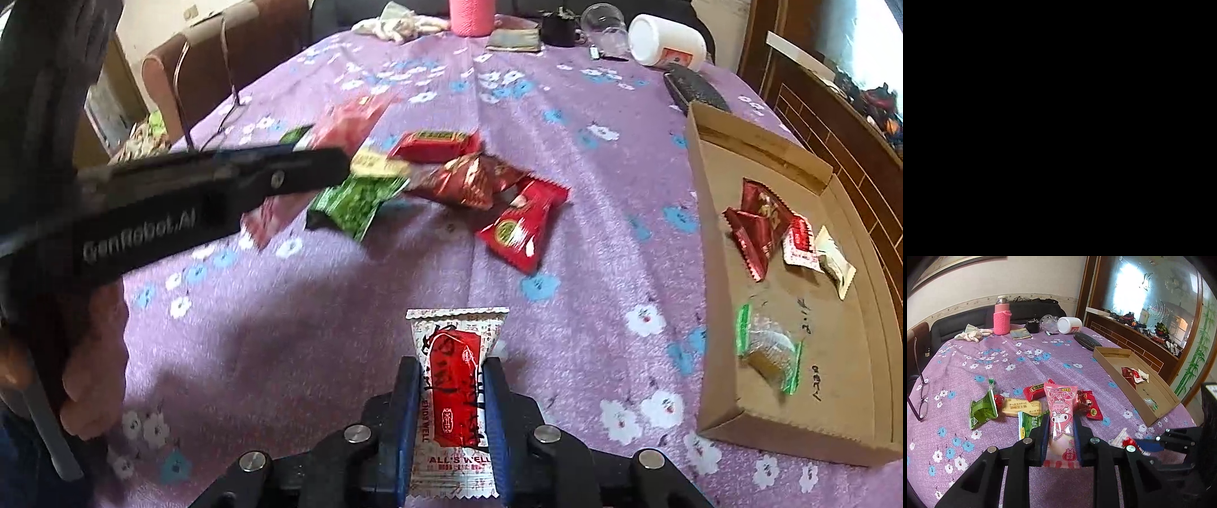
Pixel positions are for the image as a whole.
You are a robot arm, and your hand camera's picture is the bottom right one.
Q: distance from camera to point (1080, 371), in centimeters?
A: 31.4cm
Q: How far away does the pink bottle at pixel (1001, 316) sit from the point where this was shot, in centimeters?
A: 39.8cm
Q: distance point (1005, 400) and the pink bottle at pixel (1001, 316)
(Unit: centimeters)
A: 41.3cm
Q: what depth is point (1066, 330) at
(Unit: centimeters)
A: 51.6cm
Q: I need to know if point (1058, 345) is closer than 30cm to the camera.
A: No
Q: Give me the depth of point (1005, 400). (Unit: centimeters)
A: 19.5cm
